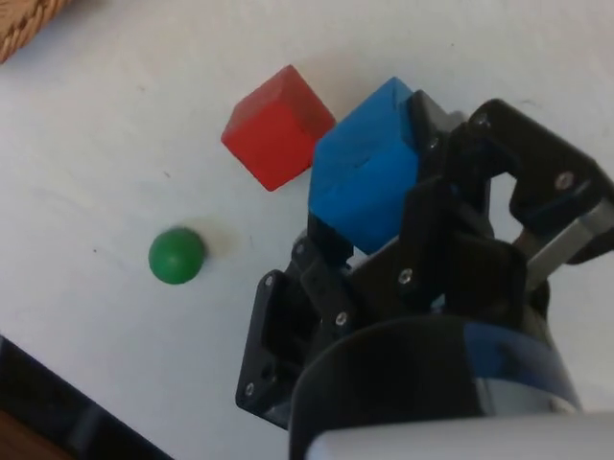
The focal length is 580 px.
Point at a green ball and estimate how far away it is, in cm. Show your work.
Position in the image: (176, 256)
Edges: (159, 280), (195, 230)
Size in the image = √((195 − 159)² + (280 − 230)²) = 62 px
Physical size ≈ 4.9 cm
Depth = focal length × physical size ÷ size in the image = 580 × 4.9 ÷ 62 = 45.8 cm
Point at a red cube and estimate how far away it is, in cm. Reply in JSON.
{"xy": [277, 126], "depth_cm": 34.8}
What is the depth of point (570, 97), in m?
0.37
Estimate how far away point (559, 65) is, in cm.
35.5
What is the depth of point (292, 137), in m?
0.35
